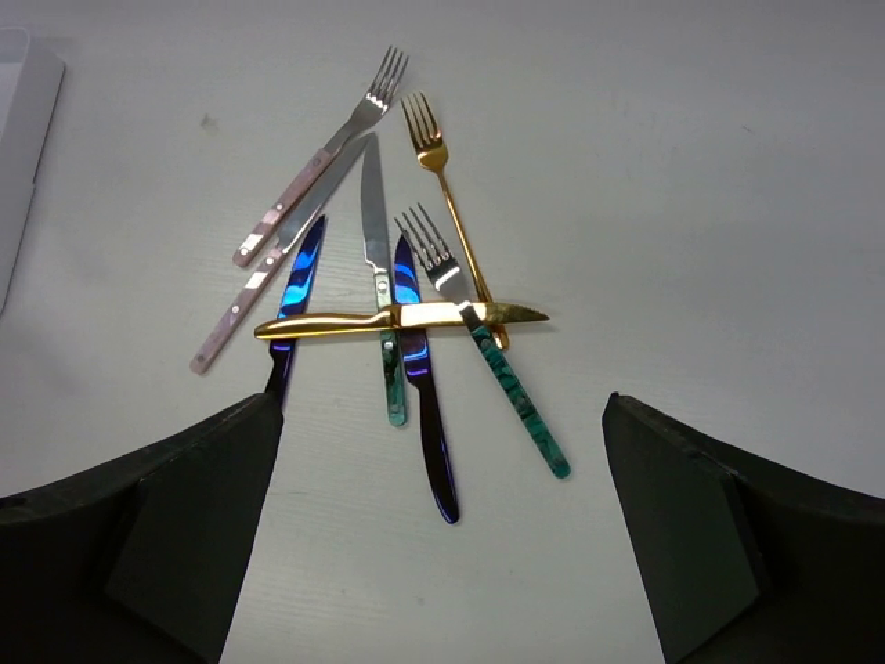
| L/R of the teal handle at <548, 448> w.r.t. gripper | right |
| the gold fork at <432, 151> lateral offset from jaws | left: 0.7 centimeters |
| end effector approach distance the teal-handled fork at <422, 235> | 24.5 centimeters |
| the gold knife at <429, 314> lateral offset from jaws | left: 0.7 centimeters |
| the dark blue knife at <412, 339> lateral side vs the fingertips | left |
